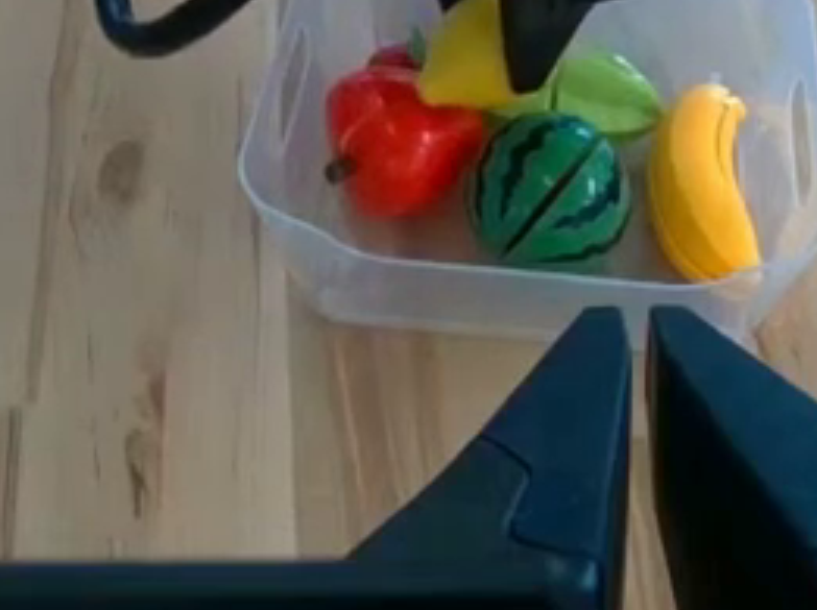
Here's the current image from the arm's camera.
Which side of the banana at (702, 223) would I tap, left or right as seen in the image, to move it closer to the watermelon?
right
Turning the picture a quarter turn clockwise, is the watermelon then below or above the banana?
above
